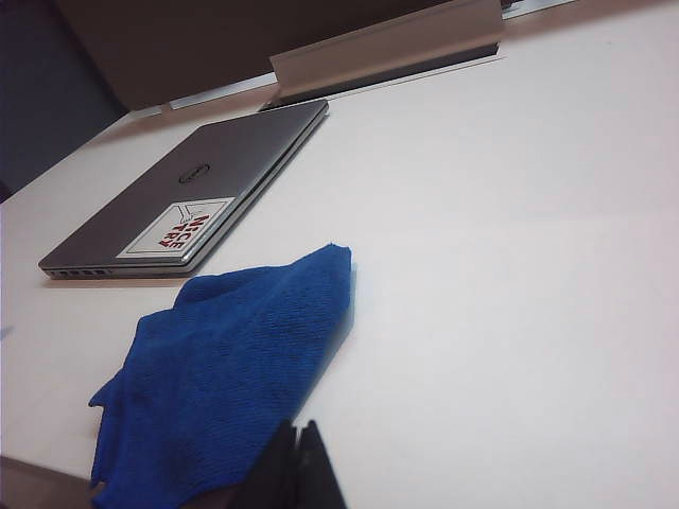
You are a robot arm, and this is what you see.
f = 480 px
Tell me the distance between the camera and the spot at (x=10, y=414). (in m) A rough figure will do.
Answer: 0.36 meters.
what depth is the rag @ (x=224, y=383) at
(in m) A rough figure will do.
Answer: 0.27 meters.
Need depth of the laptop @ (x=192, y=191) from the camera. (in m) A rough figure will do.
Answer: 0.54 meters.
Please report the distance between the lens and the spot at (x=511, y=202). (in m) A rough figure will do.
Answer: 0.35 meters.
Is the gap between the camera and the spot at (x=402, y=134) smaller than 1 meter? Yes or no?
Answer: Yes.
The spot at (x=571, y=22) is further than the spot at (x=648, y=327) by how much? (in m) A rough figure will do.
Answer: 0.35 meters.
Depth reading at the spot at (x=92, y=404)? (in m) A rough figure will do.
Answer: 0.31 meters.
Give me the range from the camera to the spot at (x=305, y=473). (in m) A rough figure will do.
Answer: 0.08 meters.
